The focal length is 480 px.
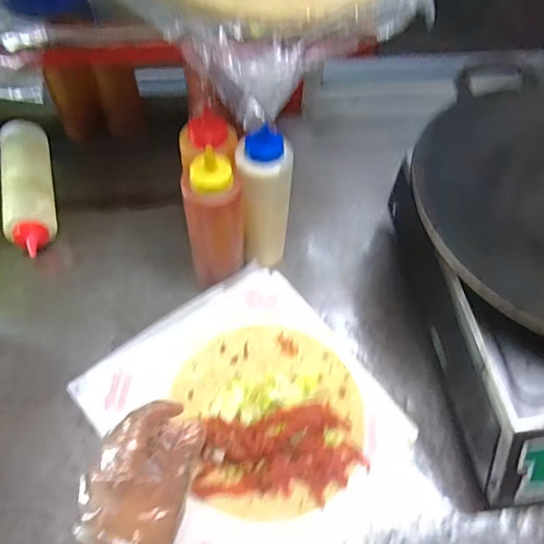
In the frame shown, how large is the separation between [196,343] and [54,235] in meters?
0.243

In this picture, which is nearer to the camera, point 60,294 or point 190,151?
point 190,151

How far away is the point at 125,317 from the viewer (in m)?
0.570

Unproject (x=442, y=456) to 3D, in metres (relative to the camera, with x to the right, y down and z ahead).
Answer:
(0.178, 0.192, 0.498)

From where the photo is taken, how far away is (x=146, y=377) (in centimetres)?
51.4

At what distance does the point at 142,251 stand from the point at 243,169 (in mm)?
220

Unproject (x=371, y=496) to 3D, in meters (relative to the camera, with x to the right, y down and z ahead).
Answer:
(0.097, 0.220, 0.469)

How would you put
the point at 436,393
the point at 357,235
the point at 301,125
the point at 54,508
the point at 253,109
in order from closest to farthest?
the point at 253,109 → the point at 54,508 → the point at 436,393 → the point at 357,235 → the point at 301,125

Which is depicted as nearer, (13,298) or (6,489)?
(6,489)

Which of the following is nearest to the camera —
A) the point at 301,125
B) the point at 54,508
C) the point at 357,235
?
the point at 54,508

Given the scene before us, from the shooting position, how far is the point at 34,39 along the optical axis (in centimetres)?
37.7

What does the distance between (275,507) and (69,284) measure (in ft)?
1.165

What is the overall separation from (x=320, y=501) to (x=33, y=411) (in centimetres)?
30.8

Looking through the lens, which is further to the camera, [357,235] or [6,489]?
[357,235]

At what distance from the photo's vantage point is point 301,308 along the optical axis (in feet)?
1.902

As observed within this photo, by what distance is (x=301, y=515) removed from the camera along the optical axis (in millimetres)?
459

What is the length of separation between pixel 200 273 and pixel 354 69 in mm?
450

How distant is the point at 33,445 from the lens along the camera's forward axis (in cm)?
48.3

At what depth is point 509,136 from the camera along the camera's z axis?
51.3 cm

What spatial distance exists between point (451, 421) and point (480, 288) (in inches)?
6.72

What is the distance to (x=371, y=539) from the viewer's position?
1.486 ft

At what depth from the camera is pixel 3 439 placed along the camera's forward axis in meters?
0.486

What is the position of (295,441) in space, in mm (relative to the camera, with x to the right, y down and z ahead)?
(24, 170, 482)
